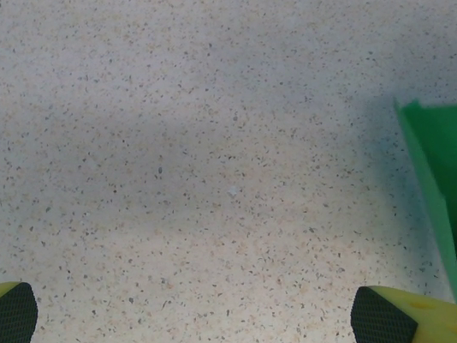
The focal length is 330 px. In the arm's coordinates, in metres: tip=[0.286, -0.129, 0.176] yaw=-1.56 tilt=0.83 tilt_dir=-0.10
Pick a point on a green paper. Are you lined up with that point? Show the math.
Green paper: pixel (433, 129)
Where the gripper would land if it went straight down: (167, 299)
Offset right in the image: about 0.237 m
Offset up in the image: about 0.146 m
Image right, in the arm's axes = (cos(yaw), sin(yaw)) = (cos(-1.56), sin(-1.56)) = (0.011, -1.000)
Image up, in the arm's axes = (-sin(yaw), cos(yaw)) = (1.000, 0.011)
Move = offset right * image right + offset up * image up = 0.237 * (0.011, -1.000) + 0.146 * (1.000, 0.011) = (0.149, -0.235) m
New position = tip + move = (0.286, -0.129) + (0.149, -0.235) = (0.435, -0.364) m
Length of the move = sqrt(0.149^2 + (-0.235)^2) = 0.278 m
Lined up (within 0.02 m)? 0.278 >= 0.02, so no
